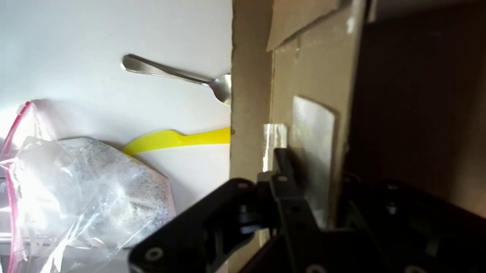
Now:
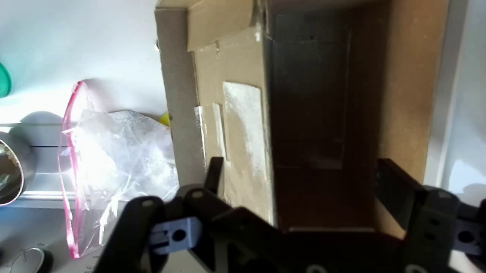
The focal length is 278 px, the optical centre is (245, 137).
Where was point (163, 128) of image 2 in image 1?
[127, 160]
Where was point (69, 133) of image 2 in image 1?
[7, 165]
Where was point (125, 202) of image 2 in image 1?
[75, 249]
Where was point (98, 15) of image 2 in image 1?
[53, 25]
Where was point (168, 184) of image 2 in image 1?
[130, 227]
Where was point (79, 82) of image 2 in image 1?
[27, 102]
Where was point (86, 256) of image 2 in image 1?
out of view
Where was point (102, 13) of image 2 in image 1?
[58, 23]
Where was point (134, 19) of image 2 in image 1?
[96, 32]
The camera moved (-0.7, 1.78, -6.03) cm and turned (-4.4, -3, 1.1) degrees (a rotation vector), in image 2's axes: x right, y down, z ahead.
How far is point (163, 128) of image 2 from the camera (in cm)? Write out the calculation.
Same point in image 1: (127, 160)
Lens distortion: small
Corrected for the turn = (127, 160) rotated by (4.4, 3, -1.1) degrees = (144, 140)
Disparity in x = 144 - 163 = -19 px
Pixels from centre = 144 - 245 = -101 px
Depth = (focal length · move right - pixels from centre · move ahead) / disparity = (278 · (-0.7) - (-101) · (-6.03)) / (-19) = (-194.6 - 609.03) / (-19) = -803.63 / (-19) = 42.3 cm
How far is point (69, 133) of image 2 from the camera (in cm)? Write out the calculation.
Same point in image 1: (7, 165)
Lens distortion: small
Corrected for the turn = (7, 165) rotated by (4.4, 3, -1.1) degrees = (33, 147)
Disparity in x = 33 - 69 = -36 px
Pixels from centre = 33 - 245 = -212 px
Depth = (focal length · move right - pixels from centre · move ahead) / disparity = (278 · (-0.7) - (-212) · (-6.03)) / (-36) = (-194.6 - 1278.36) / (-36) = -1472.96 / (-36) = 40.9 cm
